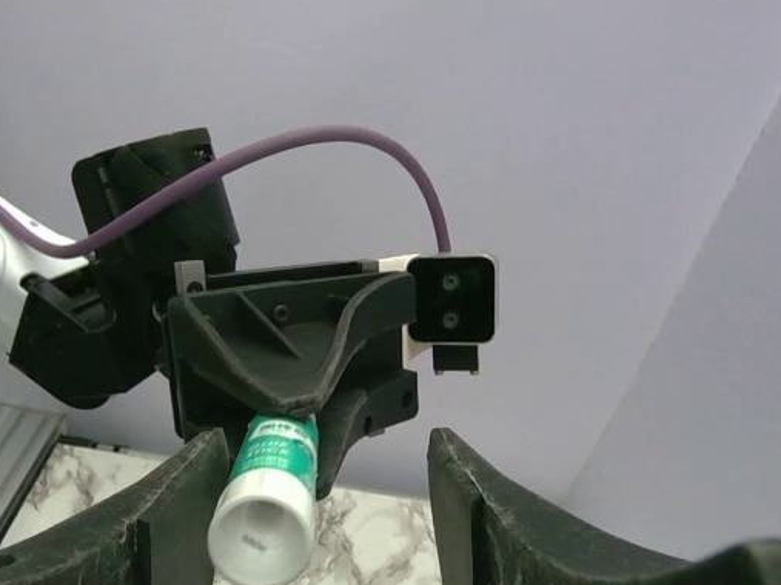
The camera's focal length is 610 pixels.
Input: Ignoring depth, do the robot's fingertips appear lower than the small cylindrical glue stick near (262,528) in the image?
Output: no
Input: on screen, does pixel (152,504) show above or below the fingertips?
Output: below
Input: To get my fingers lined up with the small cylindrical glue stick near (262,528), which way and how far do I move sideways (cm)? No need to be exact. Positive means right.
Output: -1
